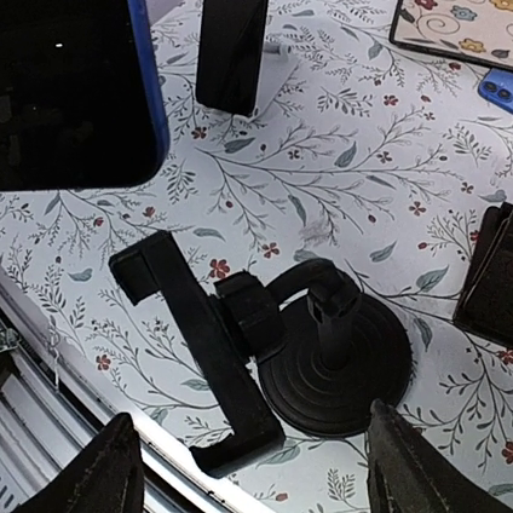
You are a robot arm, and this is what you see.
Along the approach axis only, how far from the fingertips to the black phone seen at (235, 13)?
35.1 cm
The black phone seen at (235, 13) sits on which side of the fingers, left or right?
left
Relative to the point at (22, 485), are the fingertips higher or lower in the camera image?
higher
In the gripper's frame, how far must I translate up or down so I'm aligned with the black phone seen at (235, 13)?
11.3 cm up
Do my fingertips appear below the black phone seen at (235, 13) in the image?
yes
